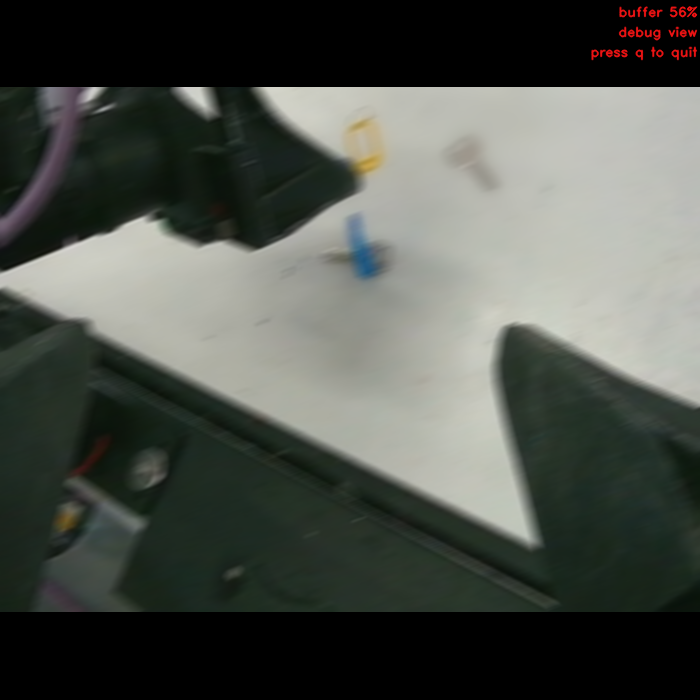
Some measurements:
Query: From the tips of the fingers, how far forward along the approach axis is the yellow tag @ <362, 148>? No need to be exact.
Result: 0.34 m.
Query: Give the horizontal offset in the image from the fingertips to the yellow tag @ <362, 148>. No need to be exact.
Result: 0.05 m to the right.
